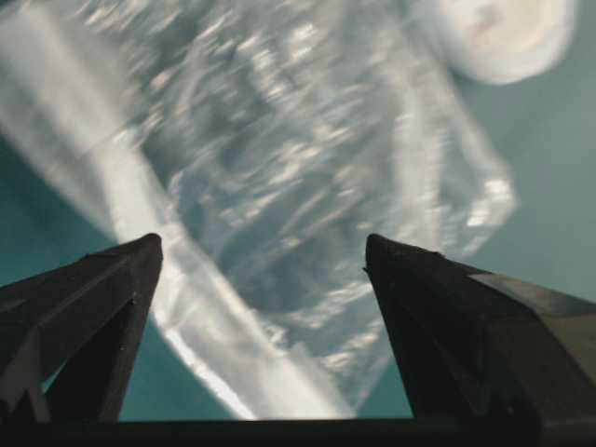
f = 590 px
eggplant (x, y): Not found
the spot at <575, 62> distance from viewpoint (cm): 47.4
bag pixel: <279, 178>
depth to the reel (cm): 40.6
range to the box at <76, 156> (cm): Not in this picture
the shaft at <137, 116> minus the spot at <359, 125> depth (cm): Not in the image
